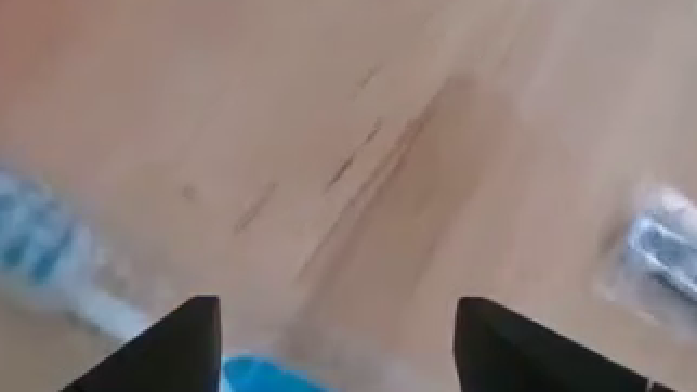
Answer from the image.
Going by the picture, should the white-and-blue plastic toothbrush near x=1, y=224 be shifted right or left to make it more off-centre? left
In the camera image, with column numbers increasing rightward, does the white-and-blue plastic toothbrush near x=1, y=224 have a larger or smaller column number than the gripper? smaller
